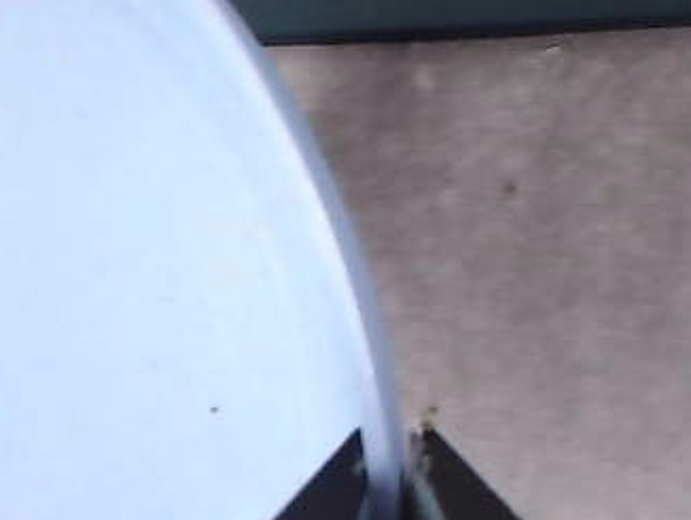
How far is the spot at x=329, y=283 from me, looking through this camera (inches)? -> 4.6 in.
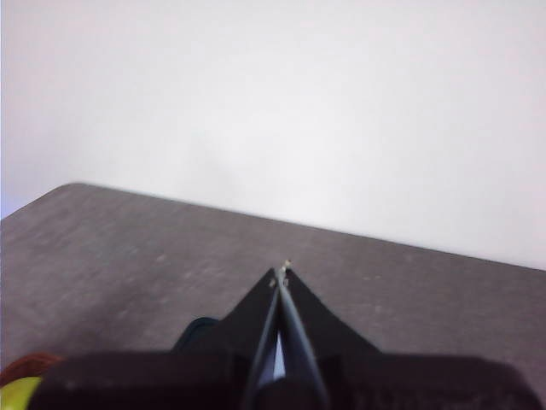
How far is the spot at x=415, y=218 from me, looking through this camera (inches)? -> 29.7 in.
